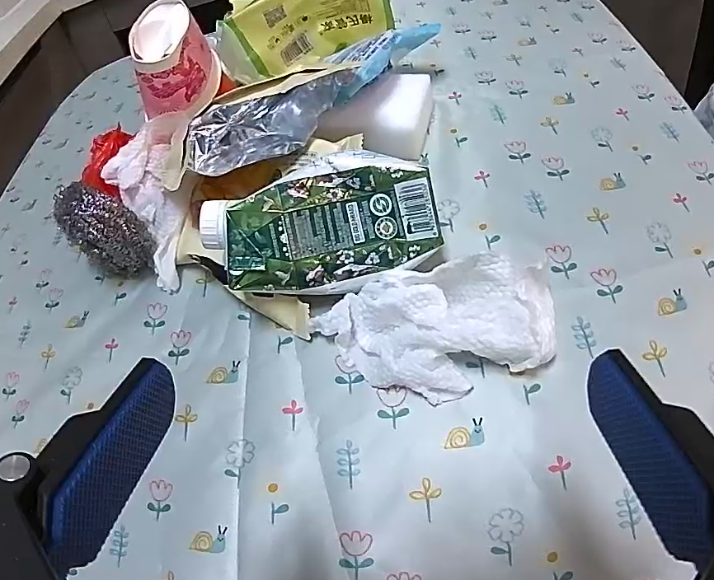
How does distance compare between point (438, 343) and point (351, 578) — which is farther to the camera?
point (438, 343)

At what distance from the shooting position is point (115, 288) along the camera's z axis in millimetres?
342

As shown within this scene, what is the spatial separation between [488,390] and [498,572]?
93 mm

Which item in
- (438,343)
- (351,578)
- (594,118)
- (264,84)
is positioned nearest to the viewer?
(351,578)

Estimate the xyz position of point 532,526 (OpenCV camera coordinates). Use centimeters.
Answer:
(7.8, 11.1, 20.6)

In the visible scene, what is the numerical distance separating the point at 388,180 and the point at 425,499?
166 mm

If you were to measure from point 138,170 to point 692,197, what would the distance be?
391mm

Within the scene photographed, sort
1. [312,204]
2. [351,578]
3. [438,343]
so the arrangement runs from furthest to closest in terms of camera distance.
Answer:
[312,204]
[438,343]
[351,578]

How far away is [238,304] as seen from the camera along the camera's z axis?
31.1 centimetres

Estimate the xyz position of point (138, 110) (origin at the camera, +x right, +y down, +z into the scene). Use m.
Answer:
(-0.241, -0.186, 0.490)

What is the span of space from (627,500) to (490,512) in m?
0.07

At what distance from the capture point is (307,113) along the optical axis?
29.4 centimetres

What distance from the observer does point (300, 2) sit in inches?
15.35

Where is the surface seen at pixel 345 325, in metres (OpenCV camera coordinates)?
(-0.006, 0.019, 0.272)

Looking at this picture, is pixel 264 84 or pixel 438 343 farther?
pixel 264 84

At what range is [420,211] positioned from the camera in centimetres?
26.9

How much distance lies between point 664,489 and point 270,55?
1.441ft

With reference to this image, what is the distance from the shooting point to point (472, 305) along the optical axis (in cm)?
24.5

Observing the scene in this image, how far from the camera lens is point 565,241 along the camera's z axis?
287 millimetres

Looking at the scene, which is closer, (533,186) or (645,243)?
(645,243)

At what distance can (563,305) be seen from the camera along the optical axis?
264mm

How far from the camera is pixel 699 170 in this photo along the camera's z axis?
0.29 meters

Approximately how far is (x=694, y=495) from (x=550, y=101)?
1.183 ft
